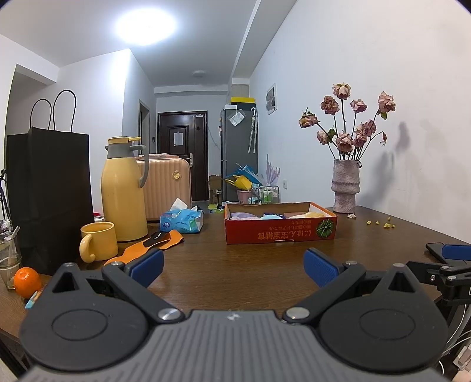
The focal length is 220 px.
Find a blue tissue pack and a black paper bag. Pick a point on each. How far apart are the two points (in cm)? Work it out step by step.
Blue tissue pack: pixel (181, 222), depth ~ 68.2 cm
Black paper bag: pixel (48, 191), depth ~ 35.0 cm
Difference in the image plane ~ 25.4 cm
Depth difference = 68.2 - 35.0 = 33.2 cm
Straight-line distance = sqrt(difference in the image plane**2 + depth difference**2) = sqrt(25.4**2 + 33.2**2) = 41.8 cm
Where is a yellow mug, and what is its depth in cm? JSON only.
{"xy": [96, 245], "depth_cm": 44.0}
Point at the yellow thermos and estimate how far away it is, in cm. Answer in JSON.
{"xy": [124, 187], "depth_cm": 57.2}
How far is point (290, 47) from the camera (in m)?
1.793
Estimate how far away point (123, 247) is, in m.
0.545
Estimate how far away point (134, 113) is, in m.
3.161
